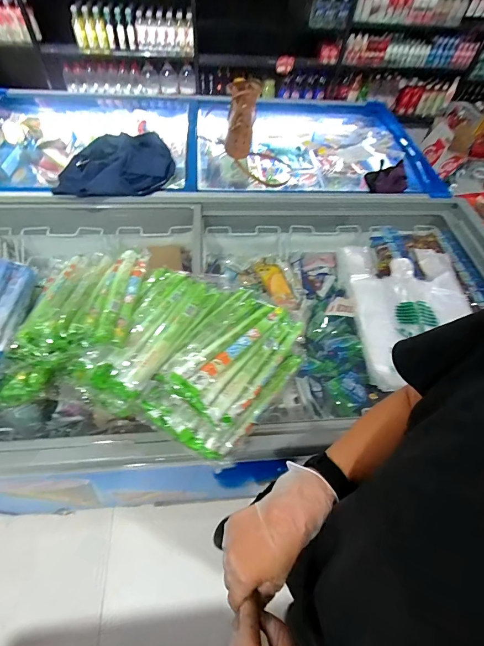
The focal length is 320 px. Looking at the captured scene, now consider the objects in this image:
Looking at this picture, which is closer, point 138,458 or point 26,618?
point 138,458

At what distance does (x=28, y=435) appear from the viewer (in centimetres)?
72.6

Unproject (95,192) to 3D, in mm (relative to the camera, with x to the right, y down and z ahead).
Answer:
(-456, -406, 1000)

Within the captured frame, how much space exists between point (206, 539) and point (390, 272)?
3.712 feet

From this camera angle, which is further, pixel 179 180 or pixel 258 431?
pixel 179 180

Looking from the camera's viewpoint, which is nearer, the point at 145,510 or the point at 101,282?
the point at 101,282

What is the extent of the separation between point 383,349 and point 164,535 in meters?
1.014

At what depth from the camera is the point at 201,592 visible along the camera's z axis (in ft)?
3.525

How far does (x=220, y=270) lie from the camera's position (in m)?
1.067

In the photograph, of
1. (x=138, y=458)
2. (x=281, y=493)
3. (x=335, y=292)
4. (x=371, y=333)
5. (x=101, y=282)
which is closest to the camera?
(x=281, y=493)

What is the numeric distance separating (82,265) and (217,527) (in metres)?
1.069

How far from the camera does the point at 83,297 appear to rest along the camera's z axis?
0.631m

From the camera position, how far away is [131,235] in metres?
1.052

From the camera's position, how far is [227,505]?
4.142 ft

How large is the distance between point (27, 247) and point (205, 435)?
0.909 m

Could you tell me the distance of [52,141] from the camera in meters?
1.405

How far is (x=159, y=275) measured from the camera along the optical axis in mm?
706

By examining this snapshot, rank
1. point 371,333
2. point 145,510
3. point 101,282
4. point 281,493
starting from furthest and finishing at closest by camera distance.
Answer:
point 145,510
point 371,333
point 101,282
point 281,493

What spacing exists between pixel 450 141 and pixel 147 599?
3007 mm

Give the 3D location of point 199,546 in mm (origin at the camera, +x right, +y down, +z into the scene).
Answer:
(-156, 814, 1172)

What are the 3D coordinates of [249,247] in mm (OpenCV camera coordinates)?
(26, -265, 1125)

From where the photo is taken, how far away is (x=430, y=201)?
3.712 feet

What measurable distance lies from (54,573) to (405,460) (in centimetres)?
134.0
